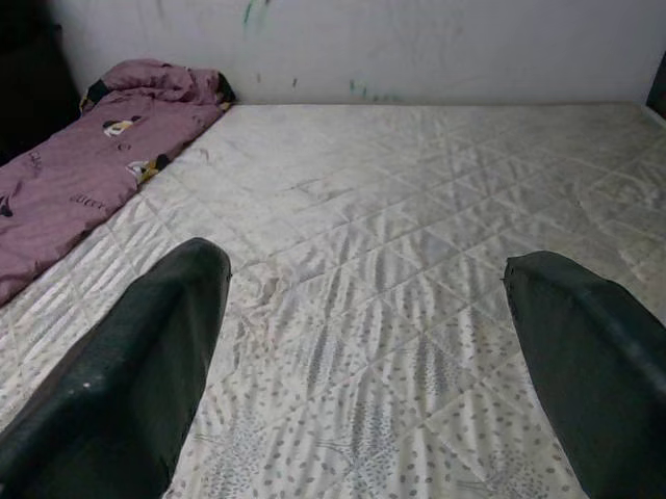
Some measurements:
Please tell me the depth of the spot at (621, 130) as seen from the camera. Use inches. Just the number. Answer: 41.4
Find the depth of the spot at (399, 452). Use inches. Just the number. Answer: 18.5
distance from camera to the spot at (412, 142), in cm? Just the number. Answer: 108.3
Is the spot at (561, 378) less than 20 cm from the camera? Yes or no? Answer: Yes
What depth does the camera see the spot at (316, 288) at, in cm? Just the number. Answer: 68.5
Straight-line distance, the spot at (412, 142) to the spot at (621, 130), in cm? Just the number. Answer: 51.8
